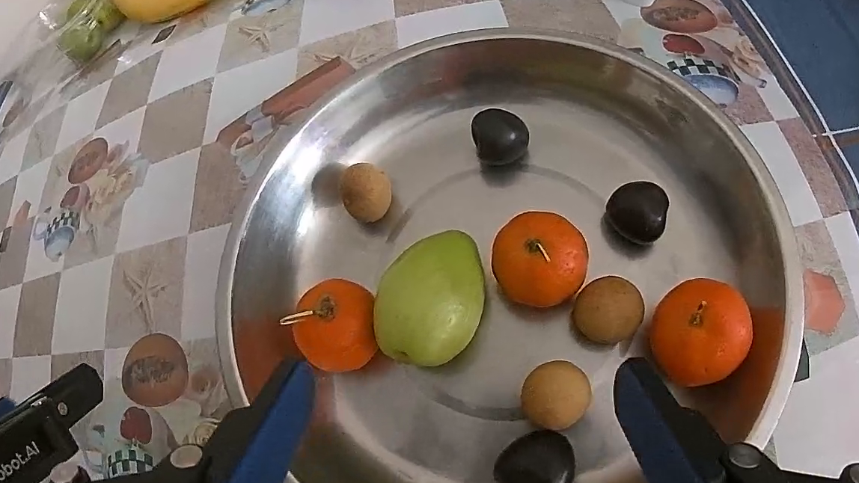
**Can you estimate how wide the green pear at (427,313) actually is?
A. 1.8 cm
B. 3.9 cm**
B. 3.9 cm

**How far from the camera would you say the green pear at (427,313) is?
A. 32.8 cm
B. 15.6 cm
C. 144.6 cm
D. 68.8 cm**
B. 15.6 cm

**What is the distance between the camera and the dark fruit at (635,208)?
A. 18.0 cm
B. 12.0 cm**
A. 18.0 cm

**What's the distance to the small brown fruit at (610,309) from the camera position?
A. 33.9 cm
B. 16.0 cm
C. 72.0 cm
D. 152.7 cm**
B. 16.0 cm

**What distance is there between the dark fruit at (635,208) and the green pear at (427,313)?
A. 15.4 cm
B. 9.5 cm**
B. 9.5 cm

